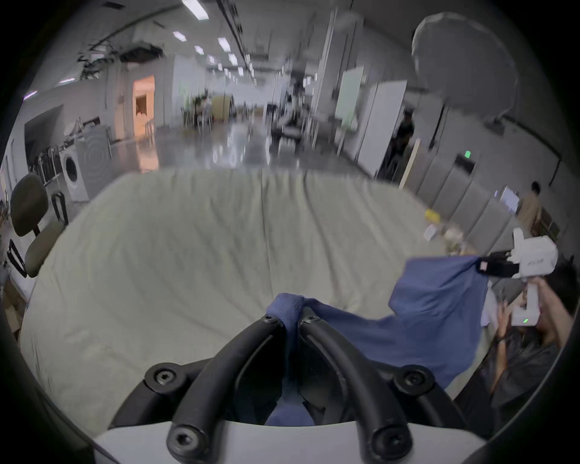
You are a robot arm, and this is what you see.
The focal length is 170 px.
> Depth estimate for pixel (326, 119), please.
331.0 cm.
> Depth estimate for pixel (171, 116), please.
419.8 cm.
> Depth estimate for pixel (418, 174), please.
95.8 cm.
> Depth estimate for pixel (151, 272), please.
31.3 cm.
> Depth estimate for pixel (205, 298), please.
30.7 cm.
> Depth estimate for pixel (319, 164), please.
287.1 cm.
